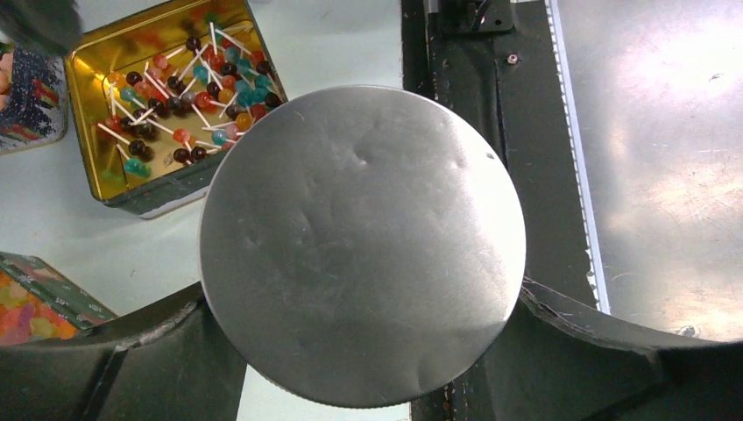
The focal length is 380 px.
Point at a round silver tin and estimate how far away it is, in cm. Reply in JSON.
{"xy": [363, 246], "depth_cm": 9.2}
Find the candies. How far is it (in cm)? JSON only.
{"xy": [188, 92], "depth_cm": 36.2}
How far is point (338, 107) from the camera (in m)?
0.103
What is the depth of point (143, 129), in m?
0.352
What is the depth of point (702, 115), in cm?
33.7
